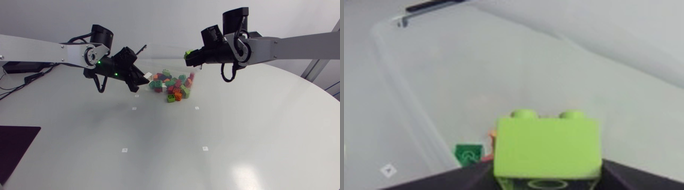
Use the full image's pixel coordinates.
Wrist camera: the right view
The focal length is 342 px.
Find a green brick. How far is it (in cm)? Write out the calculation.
Location: (546, 150)
Endpoints: (494, 154), (600, 154)
Apparent size = 600 - 494 = 106 px
Physical size ~ 3.0 cm
Depth = focal length * physical size / apparent size = 342 * 3.0 / 106 = 9.7 cm
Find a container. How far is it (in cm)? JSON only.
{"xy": [656, 95], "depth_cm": 28.4}
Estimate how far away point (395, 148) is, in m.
0.385
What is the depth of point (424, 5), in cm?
29.8
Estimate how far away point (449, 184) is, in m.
0.071
